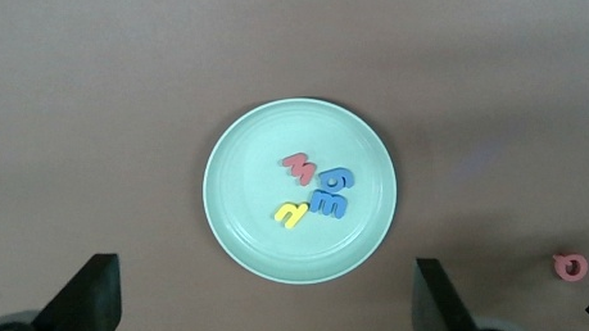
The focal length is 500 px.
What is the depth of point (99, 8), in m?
0.512
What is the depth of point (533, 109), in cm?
53.0
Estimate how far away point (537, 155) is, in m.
0.537
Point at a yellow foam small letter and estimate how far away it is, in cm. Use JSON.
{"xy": [290, 211], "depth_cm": 53.3}
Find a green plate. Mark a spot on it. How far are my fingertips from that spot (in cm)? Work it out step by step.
Where the fingertips would meet: at (267, 283), depth ≈ 16.4 cm
Green plate: at (341, 227), depth ≈ 53.9 cm
Forward = object depth - fingertip depth = 53.9 - 16.4 = 37.5 cm
Right of the fingertips ≈ 5.7 cm
Down from the fingertips ≈ 8.1 cm
Total distance = √(forward² + right² + down²) = √(37.5² + 5.7² + 8.1²) = 38.8 cm
